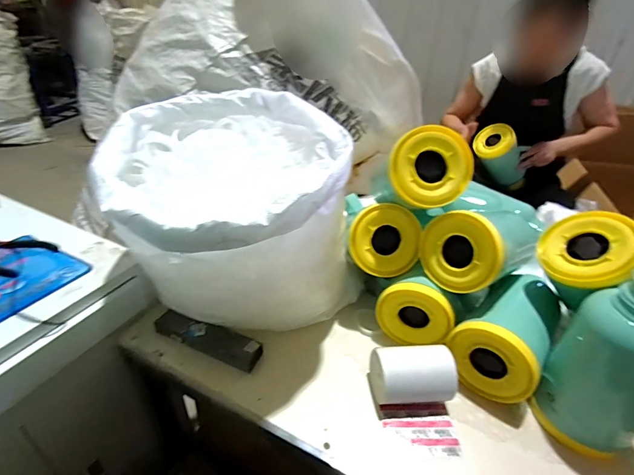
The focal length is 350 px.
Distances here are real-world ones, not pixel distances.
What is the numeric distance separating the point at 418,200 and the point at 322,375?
1.095 ft

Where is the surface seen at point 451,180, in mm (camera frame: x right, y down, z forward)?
(217, -93, 559)

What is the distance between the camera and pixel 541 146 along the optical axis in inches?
44.60

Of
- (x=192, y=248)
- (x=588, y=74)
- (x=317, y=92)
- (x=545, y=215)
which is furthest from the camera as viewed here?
(x=588, y=74)

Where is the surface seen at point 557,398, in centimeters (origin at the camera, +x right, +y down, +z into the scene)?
(35.2, 23.5, 50.6)

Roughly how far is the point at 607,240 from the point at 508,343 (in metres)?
0.21

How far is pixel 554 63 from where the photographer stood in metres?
1.02

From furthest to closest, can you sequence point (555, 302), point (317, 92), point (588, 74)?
point (588, 74) → point (317, 92) → point (555, 302)

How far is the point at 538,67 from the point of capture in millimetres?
1062

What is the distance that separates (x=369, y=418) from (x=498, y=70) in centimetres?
119.8

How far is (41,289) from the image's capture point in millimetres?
541

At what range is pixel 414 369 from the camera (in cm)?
50.6

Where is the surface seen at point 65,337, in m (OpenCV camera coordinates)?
(-0.385, 0.154, 0.529)

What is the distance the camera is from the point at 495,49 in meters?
1.10

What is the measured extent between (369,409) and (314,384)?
97mm

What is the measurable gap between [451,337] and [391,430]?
0.564ft

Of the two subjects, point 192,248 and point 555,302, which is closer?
point 192,248

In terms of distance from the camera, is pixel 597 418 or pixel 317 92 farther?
pixel 317 92

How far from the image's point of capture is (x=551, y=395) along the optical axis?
1.671ft

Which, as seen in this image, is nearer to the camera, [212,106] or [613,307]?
[613,307]

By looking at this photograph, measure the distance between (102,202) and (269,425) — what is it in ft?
1.25

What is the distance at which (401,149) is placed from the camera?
1.811 feet

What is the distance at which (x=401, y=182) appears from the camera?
56.0cm
